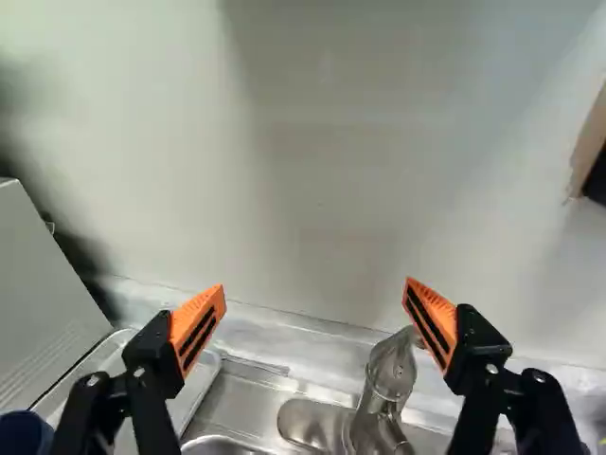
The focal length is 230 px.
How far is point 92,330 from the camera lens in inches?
15.33

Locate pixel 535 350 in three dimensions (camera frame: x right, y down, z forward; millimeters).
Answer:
(313, 159, 309)

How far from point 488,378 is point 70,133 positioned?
0.504 m

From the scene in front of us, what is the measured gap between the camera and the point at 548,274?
0.818 ft

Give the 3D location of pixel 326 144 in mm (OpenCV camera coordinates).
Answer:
(15, -96, 235)

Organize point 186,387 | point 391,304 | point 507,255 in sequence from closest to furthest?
1. point 507,255
2. point 391,304
3. point 186,387

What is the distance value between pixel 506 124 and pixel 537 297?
0.695 ft

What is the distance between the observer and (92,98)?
27.0cm

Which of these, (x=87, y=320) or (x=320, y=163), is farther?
(x=87, y=320)

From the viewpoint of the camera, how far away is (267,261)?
33.8 centimetres

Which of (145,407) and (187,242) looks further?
(187,242)

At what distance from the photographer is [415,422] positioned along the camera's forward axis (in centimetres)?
33.1

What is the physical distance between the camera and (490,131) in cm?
19.7

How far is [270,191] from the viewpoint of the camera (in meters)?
0.277

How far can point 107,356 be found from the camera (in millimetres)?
407

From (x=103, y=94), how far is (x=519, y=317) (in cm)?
58.5

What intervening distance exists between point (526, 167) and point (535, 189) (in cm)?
2.5

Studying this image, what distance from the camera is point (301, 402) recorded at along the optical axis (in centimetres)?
35.1

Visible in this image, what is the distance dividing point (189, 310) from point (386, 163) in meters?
0.214

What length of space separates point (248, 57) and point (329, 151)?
0.375ft

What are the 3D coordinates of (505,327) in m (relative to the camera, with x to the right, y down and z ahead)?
(0.260, 0.122, 0.301)

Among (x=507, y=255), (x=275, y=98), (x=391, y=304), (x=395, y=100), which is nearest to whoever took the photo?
(x=395, y=100)

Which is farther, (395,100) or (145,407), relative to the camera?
(395,100)
